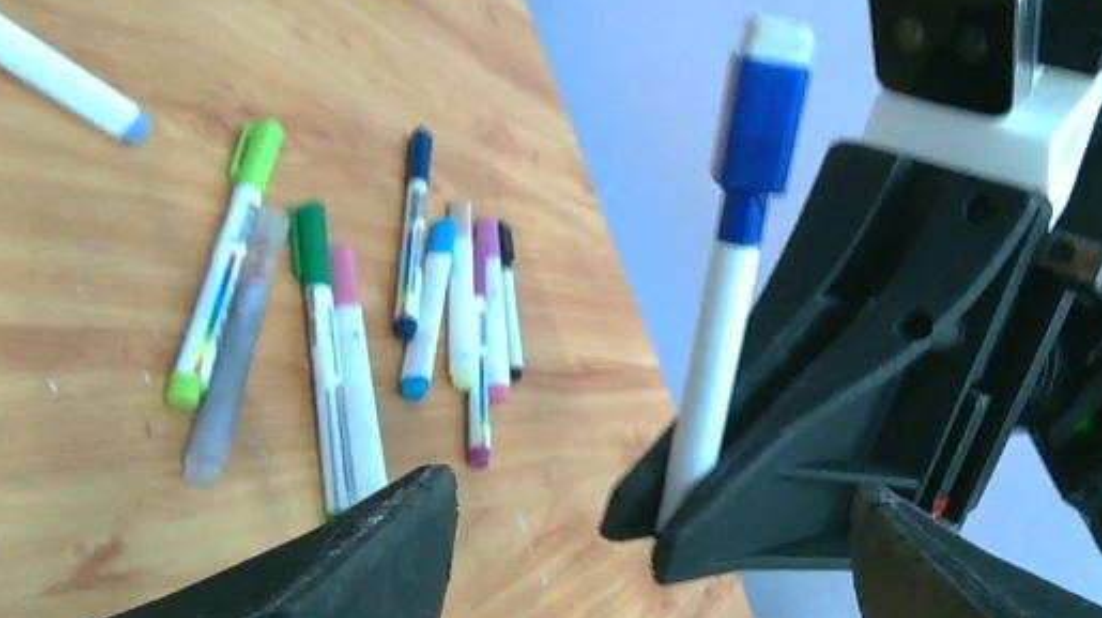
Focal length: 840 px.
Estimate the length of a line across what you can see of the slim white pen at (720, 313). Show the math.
Actual span ≈ 9.3 cm
Edge pixels: (683, 499), (779, 21)
Apparent span = sqrt((779 - 683)^2 + (499 - 21)^2) = 488 px
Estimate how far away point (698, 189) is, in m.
0.74
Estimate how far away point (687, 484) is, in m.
0.17
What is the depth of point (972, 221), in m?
0.20
